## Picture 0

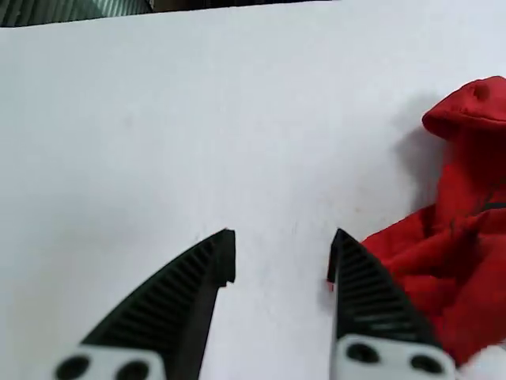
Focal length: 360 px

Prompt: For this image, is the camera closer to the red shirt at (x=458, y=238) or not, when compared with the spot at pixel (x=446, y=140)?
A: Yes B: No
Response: A

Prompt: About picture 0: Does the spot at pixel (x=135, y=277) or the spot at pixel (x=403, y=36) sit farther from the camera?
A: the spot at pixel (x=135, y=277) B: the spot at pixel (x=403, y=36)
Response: B

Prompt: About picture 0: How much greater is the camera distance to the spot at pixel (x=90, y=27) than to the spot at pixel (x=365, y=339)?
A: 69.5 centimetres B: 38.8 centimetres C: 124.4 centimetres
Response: B

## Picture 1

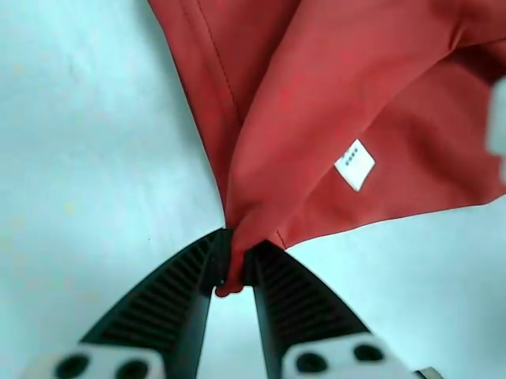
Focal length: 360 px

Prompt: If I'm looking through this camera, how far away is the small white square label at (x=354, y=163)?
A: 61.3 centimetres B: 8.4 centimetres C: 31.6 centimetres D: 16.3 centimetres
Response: D

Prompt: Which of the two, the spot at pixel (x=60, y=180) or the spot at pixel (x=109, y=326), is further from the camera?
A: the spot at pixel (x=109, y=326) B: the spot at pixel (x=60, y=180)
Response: B

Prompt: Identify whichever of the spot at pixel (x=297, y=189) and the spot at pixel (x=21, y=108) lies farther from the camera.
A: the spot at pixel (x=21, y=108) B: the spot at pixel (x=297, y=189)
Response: A

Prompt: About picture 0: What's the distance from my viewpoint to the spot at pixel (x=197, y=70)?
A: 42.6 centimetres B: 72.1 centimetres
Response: A

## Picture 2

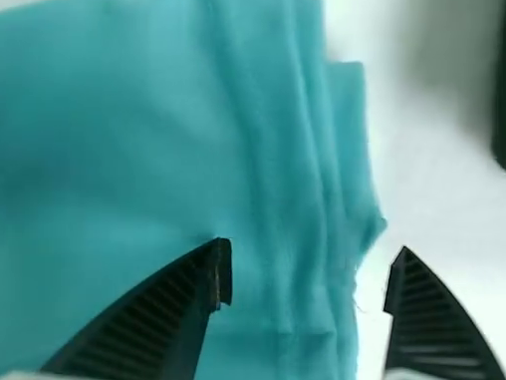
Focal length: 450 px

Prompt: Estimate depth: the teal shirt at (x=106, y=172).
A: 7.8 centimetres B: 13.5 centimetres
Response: B

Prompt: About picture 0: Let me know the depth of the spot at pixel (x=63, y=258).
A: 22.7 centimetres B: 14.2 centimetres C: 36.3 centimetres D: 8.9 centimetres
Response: C

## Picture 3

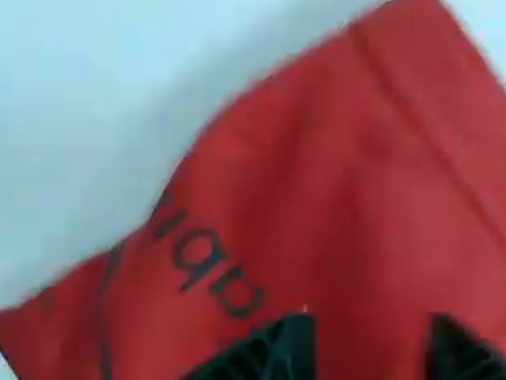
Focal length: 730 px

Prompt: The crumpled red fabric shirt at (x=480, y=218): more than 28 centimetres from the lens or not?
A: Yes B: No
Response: B

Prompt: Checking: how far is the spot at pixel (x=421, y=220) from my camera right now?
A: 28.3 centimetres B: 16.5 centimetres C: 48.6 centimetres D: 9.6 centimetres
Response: B

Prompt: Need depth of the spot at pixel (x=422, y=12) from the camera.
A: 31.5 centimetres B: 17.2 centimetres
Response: B

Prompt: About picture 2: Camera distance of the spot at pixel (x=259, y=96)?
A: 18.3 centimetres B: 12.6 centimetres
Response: B

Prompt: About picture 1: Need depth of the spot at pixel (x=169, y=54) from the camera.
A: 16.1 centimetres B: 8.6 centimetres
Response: A

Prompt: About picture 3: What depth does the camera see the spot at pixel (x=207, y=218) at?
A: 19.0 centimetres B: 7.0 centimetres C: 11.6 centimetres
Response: A

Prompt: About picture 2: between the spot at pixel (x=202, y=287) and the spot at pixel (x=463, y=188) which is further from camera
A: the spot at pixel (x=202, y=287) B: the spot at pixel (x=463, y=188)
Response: B

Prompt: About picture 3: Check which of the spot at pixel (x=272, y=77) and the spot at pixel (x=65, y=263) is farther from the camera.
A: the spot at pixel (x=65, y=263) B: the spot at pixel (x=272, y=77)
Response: A

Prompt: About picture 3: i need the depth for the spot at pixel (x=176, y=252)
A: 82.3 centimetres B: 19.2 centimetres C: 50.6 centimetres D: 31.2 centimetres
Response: B

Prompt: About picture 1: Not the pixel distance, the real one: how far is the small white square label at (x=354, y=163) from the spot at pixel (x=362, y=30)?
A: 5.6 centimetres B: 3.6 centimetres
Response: A

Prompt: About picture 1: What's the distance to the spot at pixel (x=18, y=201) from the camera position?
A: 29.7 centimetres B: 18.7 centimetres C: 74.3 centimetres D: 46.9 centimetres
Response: B

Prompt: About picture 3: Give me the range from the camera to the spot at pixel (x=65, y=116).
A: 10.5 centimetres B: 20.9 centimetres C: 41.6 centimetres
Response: B

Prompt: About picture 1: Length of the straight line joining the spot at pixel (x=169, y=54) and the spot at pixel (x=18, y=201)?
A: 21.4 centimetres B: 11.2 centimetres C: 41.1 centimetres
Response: B

